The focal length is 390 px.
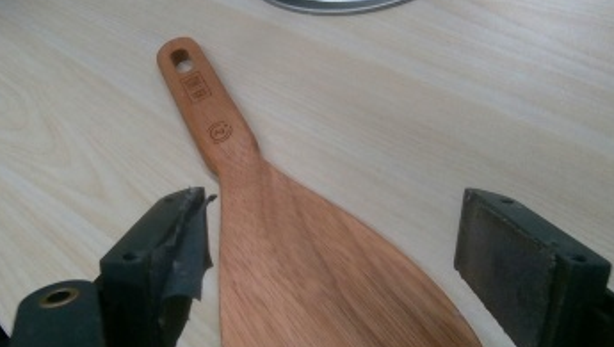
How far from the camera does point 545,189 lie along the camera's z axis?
0.15 m

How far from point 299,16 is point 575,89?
0.460 ft

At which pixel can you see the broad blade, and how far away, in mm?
[339, 310], 128 mm

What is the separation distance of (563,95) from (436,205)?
0.258 ft

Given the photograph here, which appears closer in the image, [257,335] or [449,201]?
[257,335]

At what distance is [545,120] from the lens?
0.540 feet

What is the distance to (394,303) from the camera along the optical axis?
0.13m

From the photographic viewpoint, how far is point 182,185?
171 millimetres

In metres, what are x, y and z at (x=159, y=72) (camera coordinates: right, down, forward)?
(-0.082, -0.056, 0.213)

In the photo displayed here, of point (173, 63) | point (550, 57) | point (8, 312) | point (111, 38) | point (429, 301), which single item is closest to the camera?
point (429, 301)

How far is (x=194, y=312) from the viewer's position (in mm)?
141

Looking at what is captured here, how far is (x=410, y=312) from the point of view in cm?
12.6

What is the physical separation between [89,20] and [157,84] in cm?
9.0

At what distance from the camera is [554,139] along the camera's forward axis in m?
0.16

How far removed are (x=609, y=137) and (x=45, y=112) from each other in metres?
0.27

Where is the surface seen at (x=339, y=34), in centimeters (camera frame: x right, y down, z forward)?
(1.7, -7.4, 20.8)

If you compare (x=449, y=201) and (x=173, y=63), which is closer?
(x=449, y=201)

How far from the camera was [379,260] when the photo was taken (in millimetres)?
136
